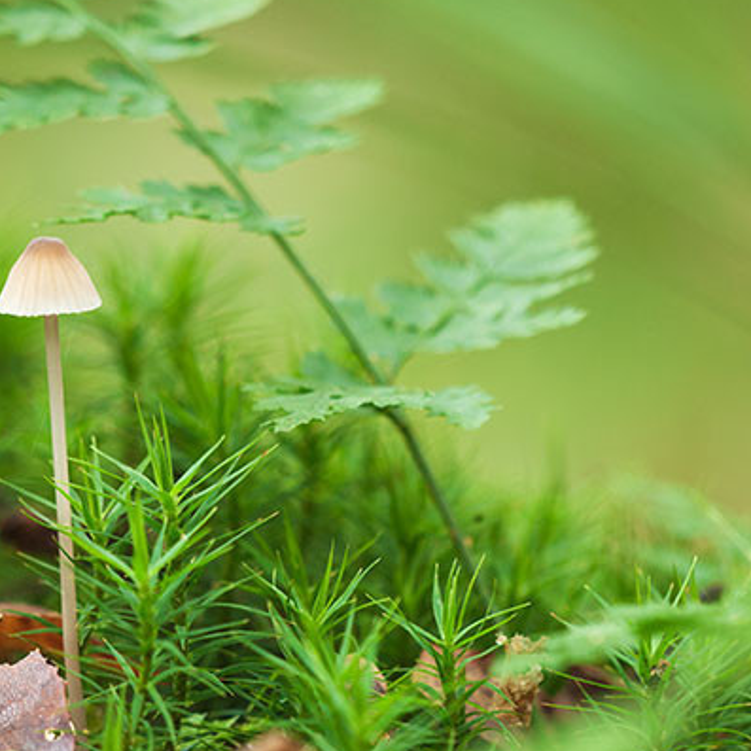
What's the distance to the mushroom from the camera position? No need to be exact. Reply in plain English.
Answer: 19 cm or so.
What would you say the width of the bell-shaped cap at <48, 282> is? No need to be exact. Reply in plain English.
Answer: 1 cm, roughly.
Is the green fern leaf at <48, 103> nearer the camera than the mushroom stem at <63, 534>, or is it the reverse? Reply in plain English.
Answer: That's the mushroom stem.
